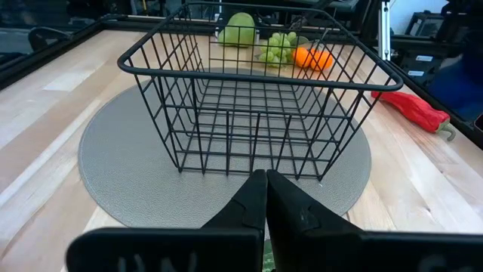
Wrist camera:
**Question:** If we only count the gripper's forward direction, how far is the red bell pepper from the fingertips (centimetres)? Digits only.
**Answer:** 26.6

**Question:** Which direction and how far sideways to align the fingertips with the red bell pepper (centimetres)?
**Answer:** 28.1 right

